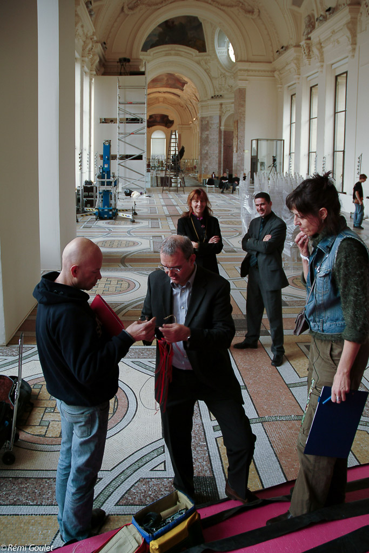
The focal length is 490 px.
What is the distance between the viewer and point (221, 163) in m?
36.5

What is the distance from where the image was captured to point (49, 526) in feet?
8.72

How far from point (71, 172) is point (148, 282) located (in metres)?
6.48

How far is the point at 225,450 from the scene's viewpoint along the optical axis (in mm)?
3408

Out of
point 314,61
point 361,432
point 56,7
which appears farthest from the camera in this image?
point 314,61

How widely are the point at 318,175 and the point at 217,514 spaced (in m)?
1.78

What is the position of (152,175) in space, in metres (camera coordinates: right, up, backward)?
(-2.60, 8.25, -39.72)

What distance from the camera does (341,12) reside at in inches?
703

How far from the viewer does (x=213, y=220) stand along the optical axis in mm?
5223

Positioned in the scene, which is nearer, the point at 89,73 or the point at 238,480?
the point at 238,480

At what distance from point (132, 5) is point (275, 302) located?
88.0 feet

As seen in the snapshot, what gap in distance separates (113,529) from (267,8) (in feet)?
94.3

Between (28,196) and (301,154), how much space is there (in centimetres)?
2028

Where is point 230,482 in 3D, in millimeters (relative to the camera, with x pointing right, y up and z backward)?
(261, -1171, -2770)

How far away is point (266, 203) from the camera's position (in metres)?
4.79

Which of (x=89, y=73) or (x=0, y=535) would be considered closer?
(x=0, y=535)

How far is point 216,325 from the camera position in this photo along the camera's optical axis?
2.67m

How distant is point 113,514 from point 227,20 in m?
29.5

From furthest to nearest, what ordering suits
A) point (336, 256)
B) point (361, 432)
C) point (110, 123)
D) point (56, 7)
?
point (110, 123)
point (56, 7)
point (361, 432)
point (336, 256)

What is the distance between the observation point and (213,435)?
358 cm

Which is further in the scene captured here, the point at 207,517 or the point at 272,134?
the point at 272,134

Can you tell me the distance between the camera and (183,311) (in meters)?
2.73

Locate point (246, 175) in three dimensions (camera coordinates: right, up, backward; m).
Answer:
(3.44, 5.61, -27.02)
